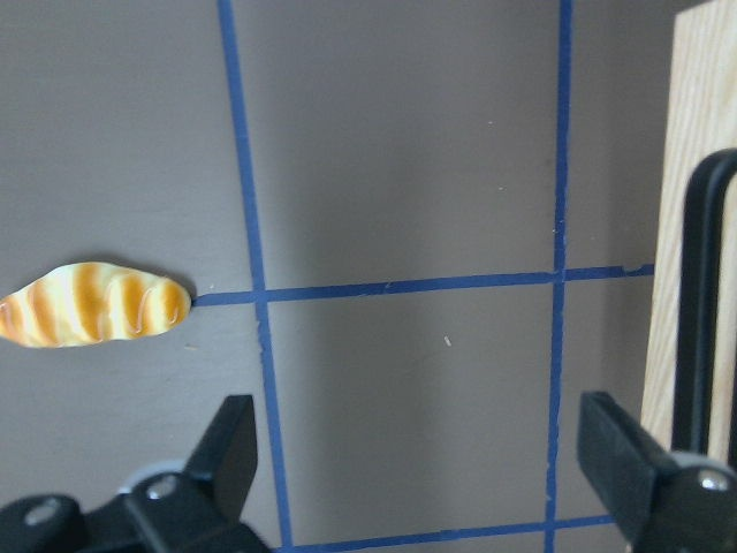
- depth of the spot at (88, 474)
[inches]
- 17.3 inches
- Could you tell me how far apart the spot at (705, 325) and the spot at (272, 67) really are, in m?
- 0.312 meters
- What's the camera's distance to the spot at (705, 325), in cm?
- 18.7 centimeters
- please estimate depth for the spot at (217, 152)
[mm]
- 387 millimeters
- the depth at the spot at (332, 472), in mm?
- 459 millimeters
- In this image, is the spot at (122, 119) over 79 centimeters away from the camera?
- No
